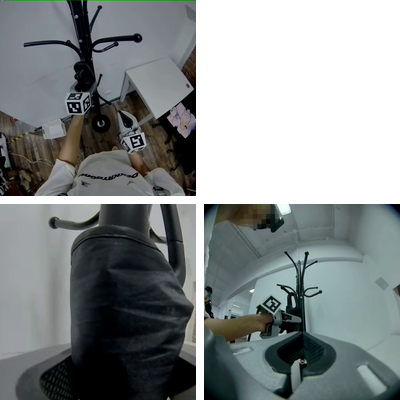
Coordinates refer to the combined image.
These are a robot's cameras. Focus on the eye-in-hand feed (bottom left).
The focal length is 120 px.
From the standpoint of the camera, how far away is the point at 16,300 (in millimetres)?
324

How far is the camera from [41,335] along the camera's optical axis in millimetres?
378

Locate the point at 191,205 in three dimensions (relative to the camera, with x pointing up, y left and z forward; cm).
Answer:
(125.2, -119.6, 91.5)

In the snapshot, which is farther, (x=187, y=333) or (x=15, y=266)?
(x=187, y=333)

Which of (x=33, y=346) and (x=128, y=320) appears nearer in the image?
(x=128, y=320)

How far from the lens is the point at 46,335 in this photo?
0.39m

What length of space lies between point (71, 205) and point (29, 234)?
0.640ft

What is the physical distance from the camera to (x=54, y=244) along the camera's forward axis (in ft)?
1.18

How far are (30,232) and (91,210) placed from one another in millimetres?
269

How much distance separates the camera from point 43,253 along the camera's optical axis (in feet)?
1.13

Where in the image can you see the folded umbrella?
(125,338)

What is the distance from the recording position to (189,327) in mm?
1150

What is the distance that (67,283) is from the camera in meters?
0.41

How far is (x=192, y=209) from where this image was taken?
0.91 meters

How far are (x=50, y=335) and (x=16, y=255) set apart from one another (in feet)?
0.88

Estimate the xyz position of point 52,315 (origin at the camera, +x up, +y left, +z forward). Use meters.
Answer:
(-0.047, 0.151, 0.394)

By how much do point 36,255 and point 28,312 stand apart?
17.3 centimetres
